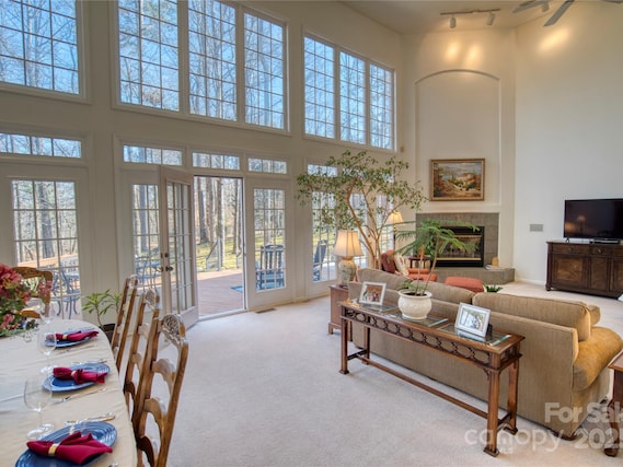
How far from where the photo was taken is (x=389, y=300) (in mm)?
3224

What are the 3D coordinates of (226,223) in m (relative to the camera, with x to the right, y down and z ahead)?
(-2.52, -0.29, 9.97)

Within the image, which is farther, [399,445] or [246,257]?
[246,257]

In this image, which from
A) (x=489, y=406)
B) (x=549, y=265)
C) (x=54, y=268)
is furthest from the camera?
(x=549, y=265)

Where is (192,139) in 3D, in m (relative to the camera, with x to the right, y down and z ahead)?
(-1.66, -1.30, 4.69)

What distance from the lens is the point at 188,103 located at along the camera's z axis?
4679 mm

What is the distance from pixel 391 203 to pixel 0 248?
21.0ft

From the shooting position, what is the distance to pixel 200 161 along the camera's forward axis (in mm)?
4821

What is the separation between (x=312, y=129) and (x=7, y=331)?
5517 millimetres

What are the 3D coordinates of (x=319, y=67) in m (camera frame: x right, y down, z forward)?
(0.14, -3.06, 6.26)

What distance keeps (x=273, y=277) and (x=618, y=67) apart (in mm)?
6984

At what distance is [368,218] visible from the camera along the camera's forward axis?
715 centimetres

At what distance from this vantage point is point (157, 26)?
14.5 ft

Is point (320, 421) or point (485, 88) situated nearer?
point (320, 421)

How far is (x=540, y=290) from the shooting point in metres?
6.58

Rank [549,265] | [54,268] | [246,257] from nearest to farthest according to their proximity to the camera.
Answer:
1. [54,268]
2. [246,257]
3. [549,265]

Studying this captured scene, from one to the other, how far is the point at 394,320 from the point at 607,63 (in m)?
6.83

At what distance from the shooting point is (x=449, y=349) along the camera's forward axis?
241 cm

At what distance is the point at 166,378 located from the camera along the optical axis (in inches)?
50.5

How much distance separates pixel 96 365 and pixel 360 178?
5.10 meters

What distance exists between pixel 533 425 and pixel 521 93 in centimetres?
708

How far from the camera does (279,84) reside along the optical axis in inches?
223
